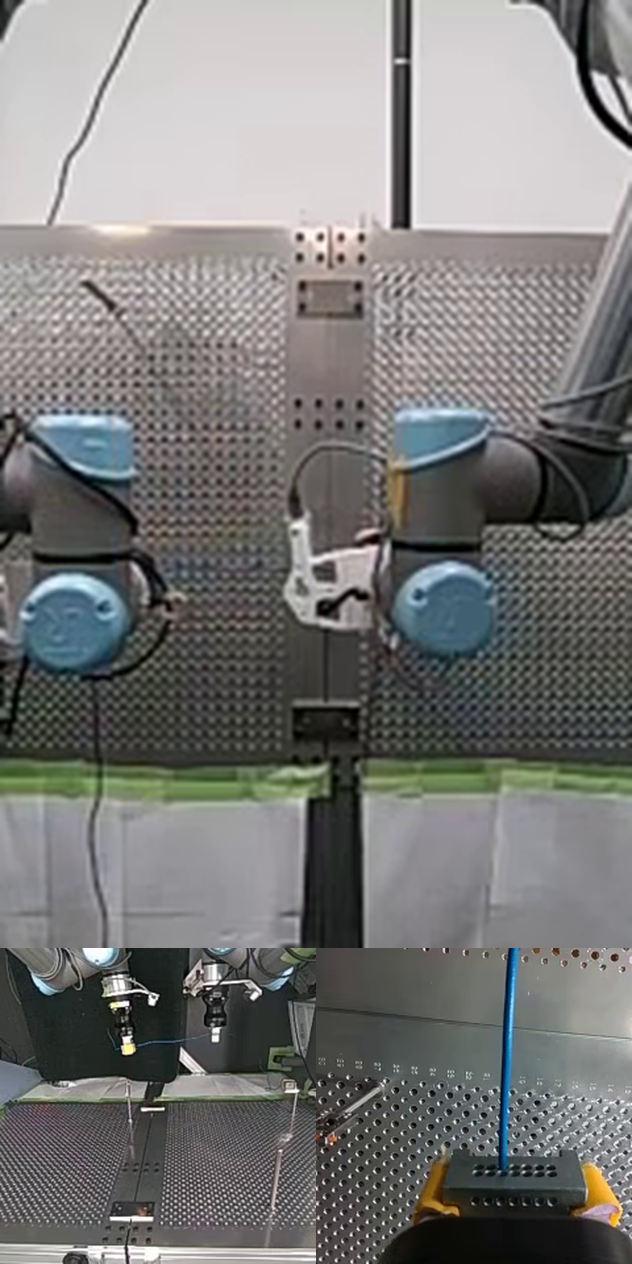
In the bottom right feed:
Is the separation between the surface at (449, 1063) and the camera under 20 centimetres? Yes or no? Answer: no
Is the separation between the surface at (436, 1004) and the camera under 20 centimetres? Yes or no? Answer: no
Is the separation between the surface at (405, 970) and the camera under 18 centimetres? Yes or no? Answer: no
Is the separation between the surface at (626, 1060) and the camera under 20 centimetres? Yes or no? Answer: no
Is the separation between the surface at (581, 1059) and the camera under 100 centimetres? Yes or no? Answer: yes
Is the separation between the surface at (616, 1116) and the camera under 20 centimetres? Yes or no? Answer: no
